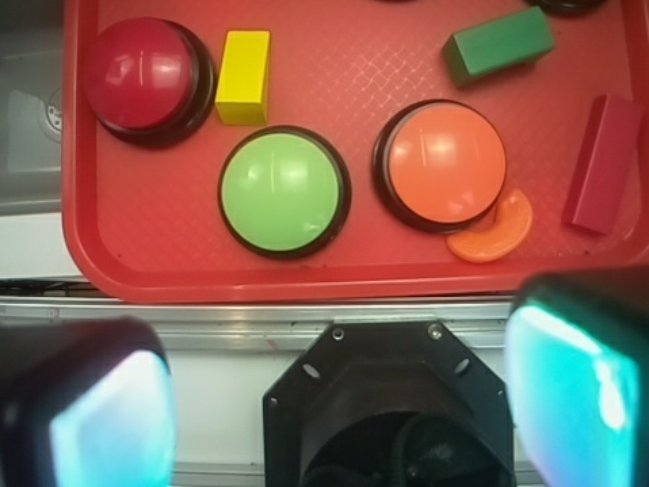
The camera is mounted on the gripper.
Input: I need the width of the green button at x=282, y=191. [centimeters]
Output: 8.0 cm
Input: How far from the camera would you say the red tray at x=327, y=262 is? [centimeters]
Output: 29.5 cm
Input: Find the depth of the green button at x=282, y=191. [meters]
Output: 0.267 m
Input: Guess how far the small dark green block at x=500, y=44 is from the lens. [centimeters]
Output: 27.5 cm
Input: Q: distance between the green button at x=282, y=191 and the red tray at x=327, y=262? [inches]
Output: 2.4 in
